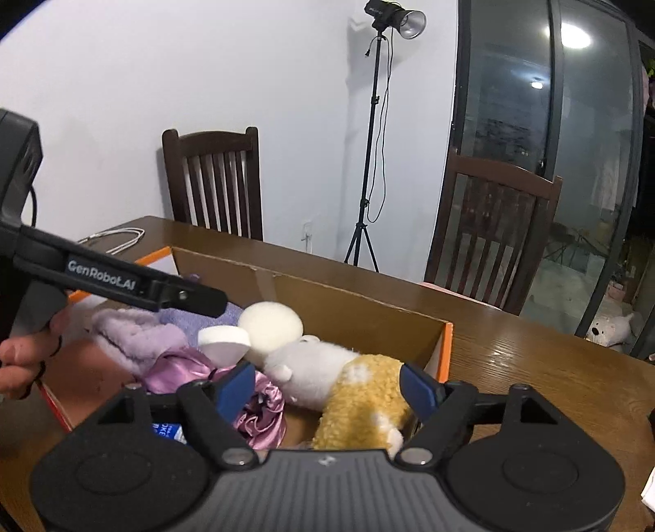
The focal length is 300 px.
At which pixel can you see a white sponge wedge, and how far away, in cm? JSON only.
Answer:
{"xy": [224, 342], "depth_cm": 22.2}

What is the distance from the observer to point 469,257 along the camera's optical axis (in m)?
0.966

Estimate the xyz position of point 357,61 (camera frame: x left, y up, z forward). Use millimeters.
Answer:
(-160, 1331, 1342)

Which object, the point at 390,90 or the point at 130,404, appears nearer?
the point at 130,404

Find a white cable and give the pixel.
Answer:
[115, 237]

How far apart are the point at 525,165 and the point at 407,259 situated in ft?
3.065

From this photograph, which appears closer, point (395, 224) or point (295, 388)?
point (295, 388)

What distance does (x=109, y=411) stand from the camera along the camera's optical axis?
6.5cm

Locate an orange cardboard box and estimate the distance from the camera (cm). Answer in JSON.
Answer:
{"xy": [444, 348], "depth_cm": 20.4}

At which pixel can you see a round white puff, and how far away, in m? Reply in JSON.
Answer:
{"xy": [270, 321], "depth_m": 0.262}

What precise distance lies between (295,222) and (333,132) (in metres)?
0.561

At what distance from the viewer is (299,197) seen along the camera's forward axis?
55.80 inches

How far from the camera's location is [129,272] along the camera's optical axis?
125 millimetres

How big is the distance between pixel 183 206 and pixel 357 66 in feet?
4.415

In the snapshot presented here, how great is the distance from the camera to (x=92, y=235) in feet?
1.809

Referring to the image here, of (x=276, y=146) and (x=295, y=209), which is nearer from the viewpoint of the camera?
(x=276, y=146)

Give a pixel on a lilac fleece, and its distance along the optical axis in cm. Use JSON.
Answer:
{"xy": [135, 336], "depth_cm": 21.7}

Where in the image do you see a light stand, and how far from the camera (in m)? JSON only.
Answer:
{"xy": [372, 135], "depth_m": 1.397}

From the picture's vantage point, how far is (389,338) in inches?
10.21

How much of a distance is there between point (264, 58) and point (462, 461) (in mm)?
1247

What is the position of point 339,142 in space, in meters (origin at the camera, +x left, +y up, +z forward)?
(-0.060, 0.870, 1.572)

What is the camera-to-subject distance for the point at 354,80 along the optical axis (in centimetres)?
141.2

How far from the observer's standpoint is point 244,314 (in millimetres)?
268
